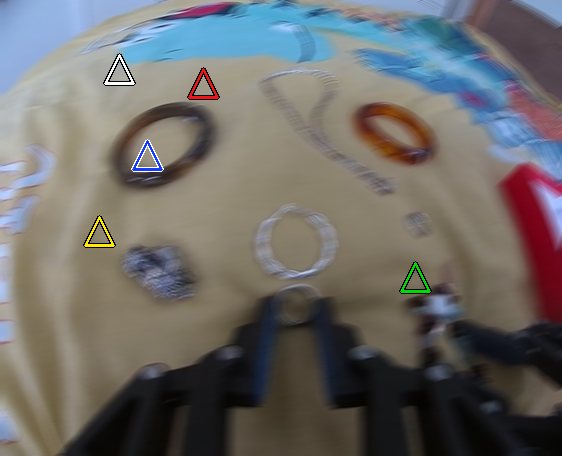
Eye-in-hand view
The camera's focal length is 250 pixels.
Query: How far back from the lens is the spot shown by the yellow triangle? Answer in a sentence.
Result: The spot shown by the yellow triangle appears at a camera distance of 11.7 centimeters.
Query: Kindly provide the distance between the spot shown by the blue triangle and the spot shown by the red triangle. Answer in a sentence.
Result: The estimated distance from the spot shown by the red triangle to the spot shown by the blue triangle is 9.5 centimeters.
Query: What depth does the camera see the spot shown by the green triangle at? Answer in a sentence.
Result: The distance from the camera to the spot shown by the green triangle comes out to 12.6 centimeters.
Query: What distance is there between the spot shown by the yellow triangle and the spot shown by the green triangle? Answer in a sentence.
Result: The segment joining the spot shown by the yellow triangle and the spot shown by the green triangle has a length of 18.1 centimeters.
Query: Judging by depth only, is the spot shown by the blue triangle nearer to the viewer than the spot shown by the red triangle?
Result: Yes.
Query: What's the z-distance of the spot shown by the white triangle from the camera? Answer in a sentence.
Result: The depth of the spot shown by the white triangle is 21.5 centimeters.
